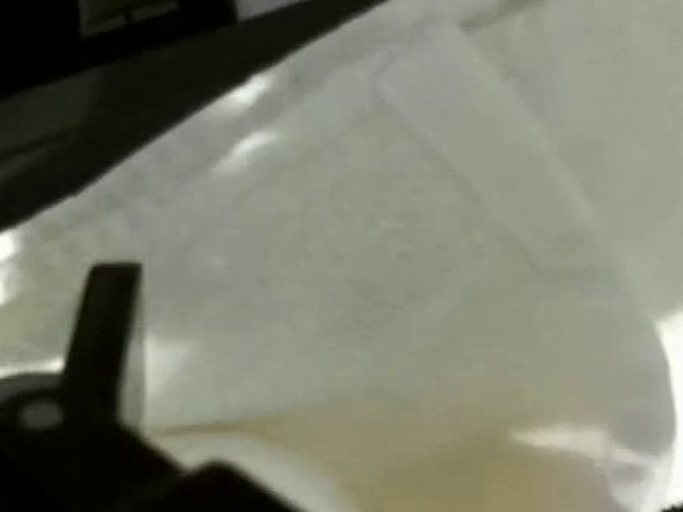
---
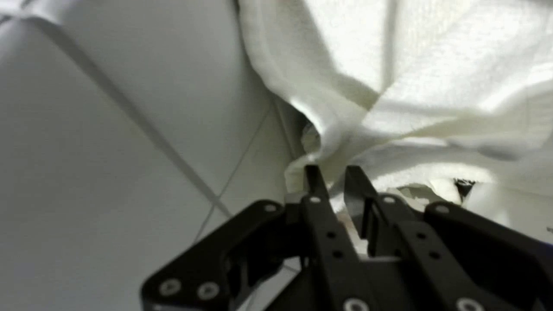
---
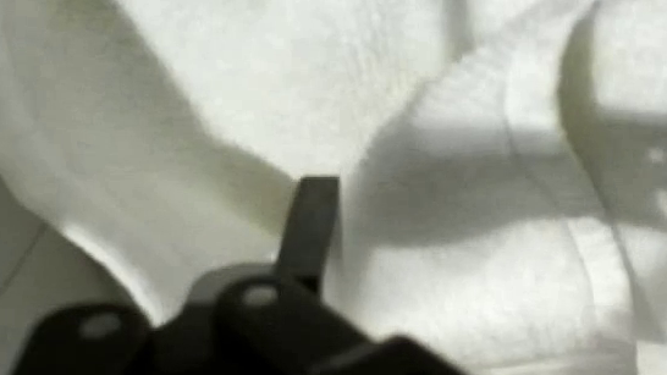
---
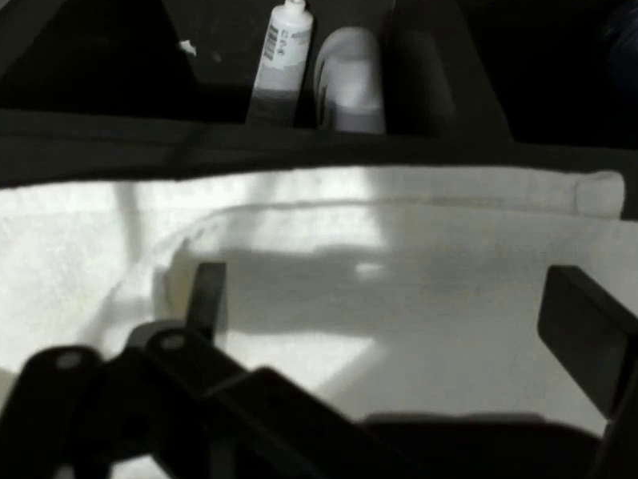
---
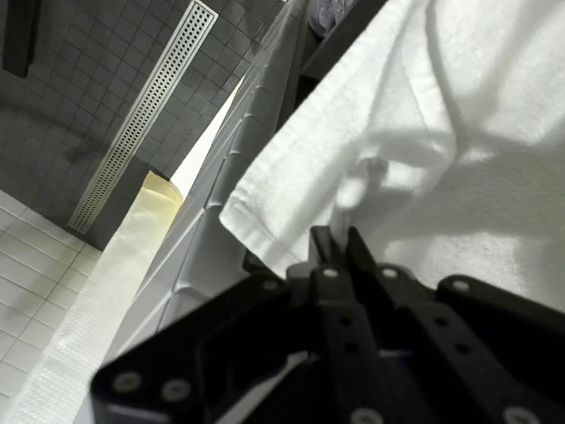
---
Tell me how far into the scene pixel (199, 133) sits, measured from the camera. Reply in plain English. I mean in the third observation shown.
Estimated at 229 mm.
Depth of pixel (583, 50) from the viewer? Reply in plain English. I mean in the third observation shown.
Pixel (583, 50) sits about 160 mm away.
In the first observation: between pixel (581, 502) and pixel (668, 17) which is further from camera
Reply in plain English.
Pixel (581, 502) is further away.
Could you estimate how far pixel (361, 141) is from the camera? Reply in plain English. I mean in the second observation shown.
Roughly 180 mm from the viewpoint.
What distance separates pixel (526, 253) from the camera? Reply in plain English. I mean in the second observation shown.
I'd say 96 mm.
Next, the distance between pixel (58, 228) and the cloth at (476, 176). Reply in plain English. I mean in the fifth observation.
It comes to 1647 mm.
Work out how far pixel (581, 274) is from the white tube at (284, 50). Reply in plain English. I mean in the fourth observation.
I get 317 mm.
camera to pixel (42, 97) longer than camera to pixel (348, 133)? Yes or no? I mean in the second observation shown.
No
